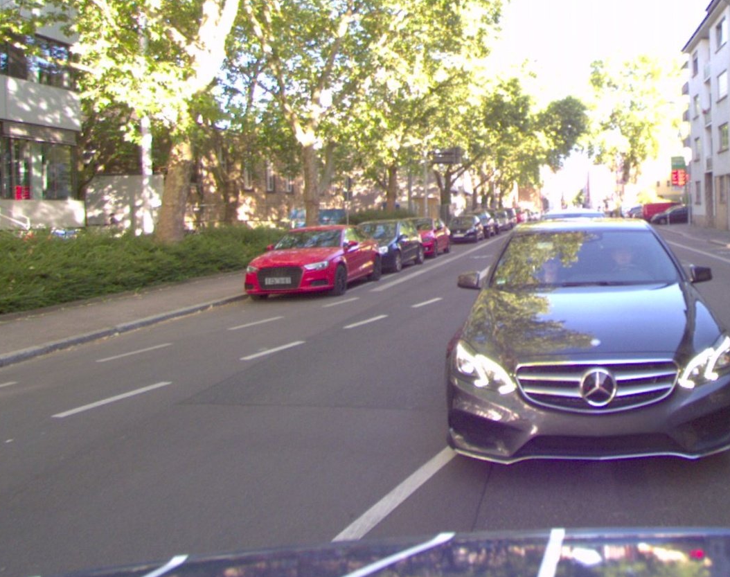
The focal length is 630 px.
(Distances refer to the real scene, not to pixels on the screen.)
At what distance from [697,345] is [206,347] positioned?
7.46 meters

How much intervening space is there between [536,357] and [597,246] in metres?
1.96

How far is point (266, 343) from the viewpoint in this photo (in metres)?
9.53

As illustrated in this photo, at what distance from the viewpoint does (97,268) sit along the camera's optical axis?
14.4 m

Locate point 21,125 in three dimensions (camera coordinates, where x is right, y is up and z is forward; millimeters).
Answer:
(-12738, 6651, 29713)

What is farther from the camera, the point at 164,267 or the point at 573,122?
the point at 573,122

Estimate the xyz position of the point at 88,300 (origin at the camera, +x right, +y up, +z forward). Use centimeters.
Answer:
(-462, -13, 1364)

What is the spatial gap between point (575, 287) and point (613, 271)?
3.91ft

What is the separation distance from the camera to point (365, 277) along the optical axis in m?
14.9

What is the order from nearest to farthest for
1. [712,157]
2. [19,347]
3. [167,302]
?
[19,347]
[167,302]
[712,157]

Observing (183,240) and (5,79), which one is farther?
(5,79)

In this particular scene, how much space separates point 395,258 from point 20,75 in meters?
20.1

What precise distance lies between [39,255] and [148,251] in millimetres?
2385

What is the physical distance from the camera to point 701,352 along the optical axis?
341 centimetres

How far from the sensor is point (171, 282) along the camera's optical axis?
15.7 metres

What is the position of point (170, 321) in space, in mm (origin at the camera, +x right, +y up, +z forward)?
(-2959, -473, 12178)

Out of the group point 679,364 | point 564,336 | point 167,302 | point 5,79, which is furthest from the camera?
point 5,79

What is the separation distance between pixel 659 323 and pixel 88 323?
10.3 metres

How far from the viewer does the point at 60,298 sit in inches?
509

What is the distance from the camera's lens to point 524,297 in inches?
219

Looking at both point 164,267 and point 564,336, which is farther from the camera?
point 164,267

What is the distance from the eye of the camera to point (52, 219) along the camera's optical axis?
31.2 m

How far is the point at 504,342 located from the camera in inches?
155
